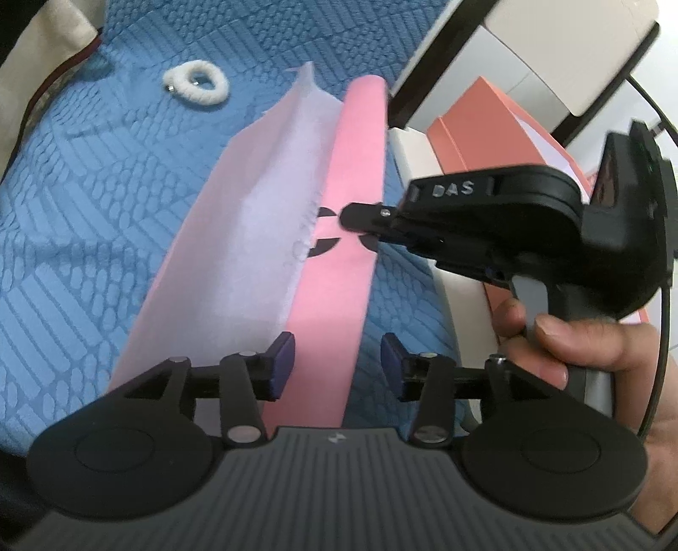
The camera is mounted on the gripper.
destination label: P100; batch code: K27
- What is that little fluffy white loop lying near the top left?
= It looks like a white fabric hair tie.
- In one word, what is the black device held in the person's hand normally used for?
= Gripping
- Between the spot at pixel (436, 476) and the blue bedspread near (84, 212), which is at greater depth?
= blue bedspread near (84, 212)
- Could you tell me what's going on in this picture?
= A hand on the right holds a black tool marked DAS over a piece of pink material with a pale, whitish side and a few dark marks. It all sits on a blue textured cloth, with a small white loop at the top and a salmon-coloured boxy object on the right. The dark jaws of the camera's own gripper show along the bottom.
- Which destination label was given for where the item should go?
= The destination label is P100.
